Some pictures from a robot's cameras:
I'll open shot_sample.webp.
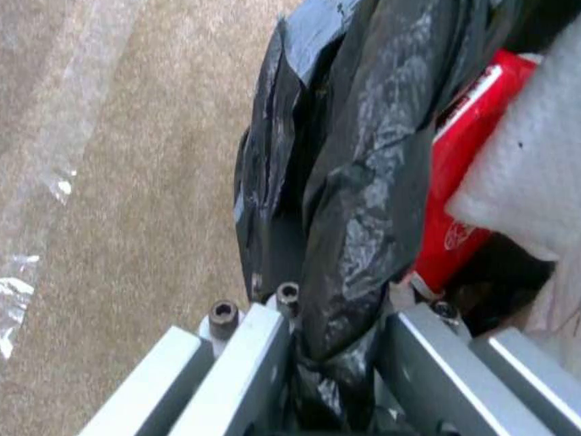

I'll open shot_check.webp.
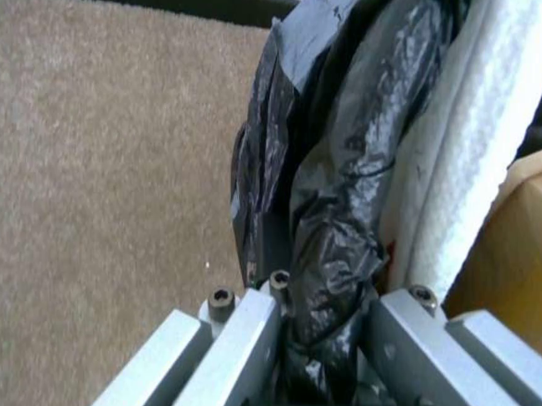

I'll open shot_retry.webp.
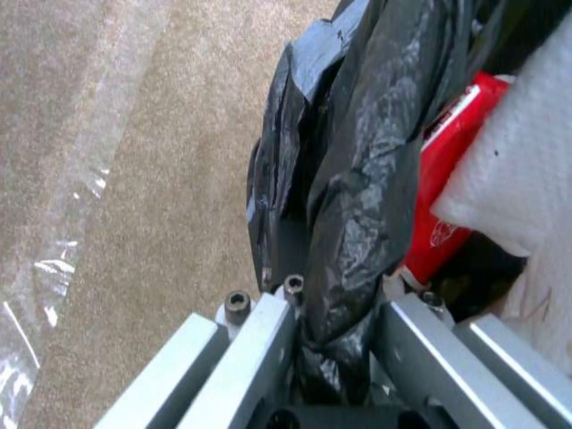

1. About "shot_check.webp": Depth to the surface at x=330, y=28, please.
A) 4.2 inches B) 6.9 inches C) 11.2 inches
A
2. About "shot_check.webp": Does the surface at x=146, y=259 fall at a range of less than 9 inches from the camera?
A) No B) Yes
A
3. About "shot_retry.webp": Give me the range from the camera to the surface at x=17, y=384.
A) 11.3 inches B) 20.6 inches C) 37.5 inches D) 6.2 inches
A
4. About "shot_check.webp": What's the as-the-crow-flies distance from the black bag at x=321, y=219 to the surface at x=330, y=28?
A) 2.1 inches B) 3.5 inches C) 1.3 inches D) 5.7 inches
A
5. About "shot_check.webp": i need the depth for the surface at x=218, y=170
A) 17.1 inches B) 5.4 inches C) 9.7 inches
A
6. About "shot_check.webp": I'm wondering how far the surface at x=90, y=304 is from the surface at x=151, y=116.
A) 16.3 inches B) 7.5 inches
B
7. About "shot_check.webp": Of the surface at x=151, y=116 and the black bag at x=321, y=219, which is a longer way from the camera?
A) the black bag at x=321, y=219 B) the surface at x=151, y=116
B
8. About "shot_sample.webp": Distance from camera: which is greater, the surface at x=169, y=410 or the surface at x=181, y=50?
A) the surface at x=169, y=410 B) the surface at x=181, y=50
B
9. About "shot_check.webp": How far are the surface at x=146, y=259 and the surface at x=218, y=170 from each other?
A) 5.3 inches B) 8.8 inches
A
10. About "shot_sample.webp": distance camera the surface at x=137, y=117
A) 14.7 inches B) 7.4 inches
A
